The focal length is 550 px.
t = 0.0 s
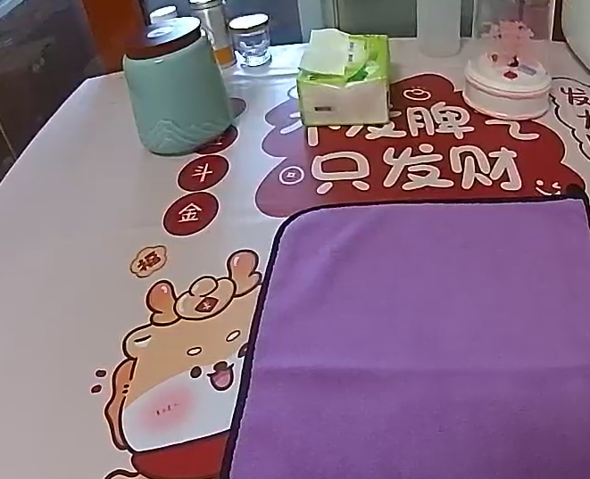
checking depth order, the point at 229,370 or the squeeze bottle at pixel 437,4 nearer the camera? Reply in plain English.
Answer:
In the depth comparison of the point at 229,370 and the squeeze bottle at pixel 437,4, the closer one is the point at 229,370.
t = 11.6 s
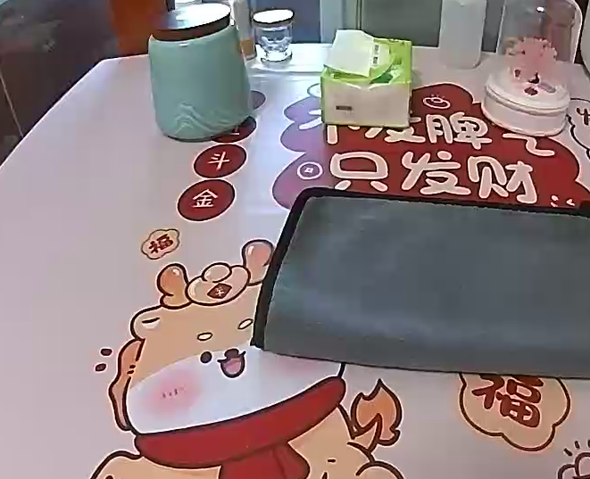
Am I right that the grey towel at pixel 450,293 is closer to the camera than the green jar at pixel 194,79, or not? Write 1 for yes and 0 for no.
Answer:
1
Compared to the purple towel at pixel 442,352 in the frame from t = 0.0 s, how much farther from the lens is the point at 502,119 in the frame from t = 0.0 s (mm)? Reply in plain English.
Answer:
Relative to the purple towel at pixel 442,352 in the frame from t = 0.0 s, the point at 502,119 in the frame from t = 0.0 s is further back by 224 millimeters.
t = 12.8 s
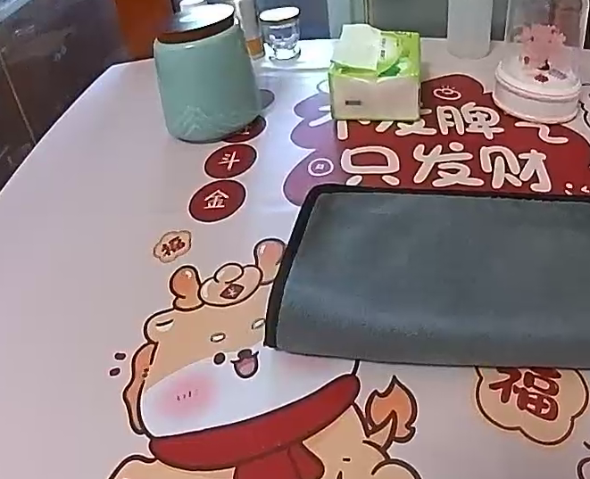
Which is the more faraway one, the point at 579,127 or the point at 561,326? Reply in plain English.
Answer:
Ranking the point at 579,127 and the point at 561,326 by depth, the farther comes out as the point at 579,127.
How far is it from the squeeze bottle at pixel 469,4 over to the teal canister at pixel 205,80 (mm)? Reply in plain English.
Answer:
A string stretched from the squeeze bottle at pixel 469,4 to the teal canister at pixel 205,80 would measure 374 millimeters.
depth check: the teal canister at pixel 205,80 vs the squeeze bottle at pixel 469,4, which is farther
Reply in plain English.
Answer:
Measured from the camera, the farther of the teal canister at pixel 205,80 and the squeeze bottle at pixel 469,4 is the squeeze bottle.
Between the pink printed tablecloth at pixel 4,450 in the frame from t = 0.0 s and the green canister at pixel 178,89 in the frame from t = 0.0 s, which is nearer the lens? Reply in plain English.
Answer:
The nearer to the camera, of the green canister at pixel 178,89 in the frame from t = 0.0 s and the pink printed tablecloth at pixel 4,450 in the frame from t = 0.0 s, is the pink printed tablecloth.
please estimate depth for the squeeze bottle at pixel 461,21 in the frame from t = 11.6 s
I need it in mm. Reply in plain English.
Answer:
The camera sees the squeeze bottle at pixel 461,21 in the frame from t = 11.6 s at a depth of 698 millimeters.
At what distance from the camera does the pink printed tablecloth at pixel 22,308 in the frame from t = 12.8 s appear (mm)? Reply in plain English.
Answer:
The estimated depth of the pink printed tablecloth at pixel 22,308 in the frame from t = 12.8 s from the camera is 465 millimeters.
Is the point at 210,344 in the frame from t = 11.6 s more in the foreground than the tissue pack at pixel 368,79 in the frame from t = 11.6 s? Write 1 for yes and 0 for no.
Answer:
1
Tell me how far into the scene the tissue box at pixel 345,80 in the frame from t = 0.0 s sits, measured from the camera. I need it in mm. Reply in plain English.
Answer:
The distance from the camera to the tissue box at pixel 345,80 in the frame from t = 0.0 s is 578 millimeters.
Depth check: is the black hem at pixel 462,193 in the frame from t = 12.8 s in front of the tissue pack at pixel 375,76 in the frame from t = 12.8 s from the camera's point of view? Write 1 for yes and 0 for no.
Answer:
1
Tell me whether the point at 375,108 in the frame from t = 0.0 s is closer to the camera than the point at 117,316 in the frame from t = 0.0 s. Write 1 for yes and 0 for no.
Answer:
0
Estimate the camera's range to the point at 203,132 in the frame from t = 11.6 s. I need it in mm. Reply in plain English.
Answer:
The camera sees the point at 203,132 in the frame from t = 11.6 s at a depth of 605 millimeters.
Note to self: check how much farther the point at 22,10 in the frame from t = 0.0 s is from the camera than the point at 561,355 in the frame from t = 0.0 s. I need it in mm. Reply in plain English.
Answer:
The depth gap between the point at 561,355 in the frame from t = 0.0 s and the farther point at 22,10 in the frame from t = 0.0 s is 543 millimeters.
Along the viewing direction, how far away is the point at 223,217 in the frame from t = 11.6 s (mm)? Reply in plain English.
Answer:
The point at 223,217 in the frame from t = 11.6 s lies at roughly 510 millimeters from the camera.
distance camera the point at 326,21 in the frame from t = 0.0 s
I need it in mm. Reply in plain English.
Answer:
The picture puts the point at 326,21 in the frame from t = 0.0 s at a depth of 853 millimeters.
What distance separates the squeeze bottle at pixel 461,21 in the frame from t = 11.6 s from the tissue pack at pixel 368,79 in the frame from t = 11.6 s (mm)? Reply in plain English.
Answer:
From the squeeze bottle at pixel 461,21 in the frame from t = 11.6 s to the tissue pack at pixel 368,79 in the frame from t = 11.6 s it is 230 millimeters.
